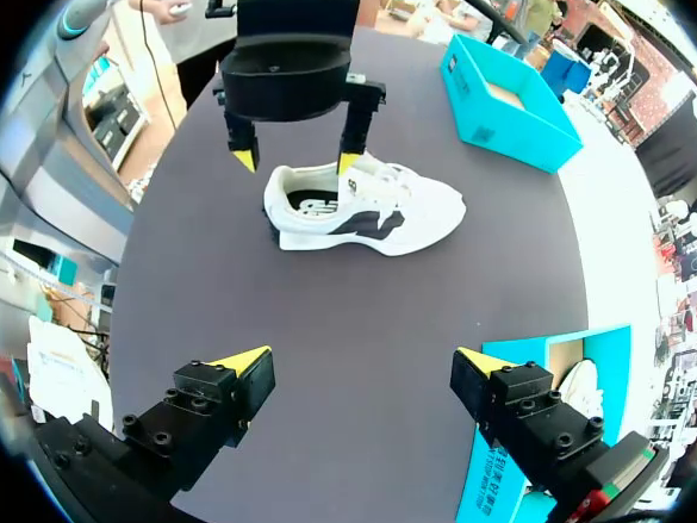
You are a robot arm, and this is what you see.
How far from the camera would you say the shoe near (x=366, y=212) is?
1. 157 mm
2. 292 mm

2

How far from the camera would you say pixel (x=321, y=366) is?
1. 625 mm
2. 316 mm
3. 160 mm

2

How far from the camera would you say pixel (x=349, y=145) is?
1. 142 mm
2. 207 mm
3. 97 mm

2

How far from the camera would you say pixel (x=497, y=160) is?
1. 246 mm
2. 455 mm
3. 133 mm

2

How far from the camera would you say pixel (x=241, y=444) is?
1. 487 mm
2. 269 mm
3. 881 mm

2

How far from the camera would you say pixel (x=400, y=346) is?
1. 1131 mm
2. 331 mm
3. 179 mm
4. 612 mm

2

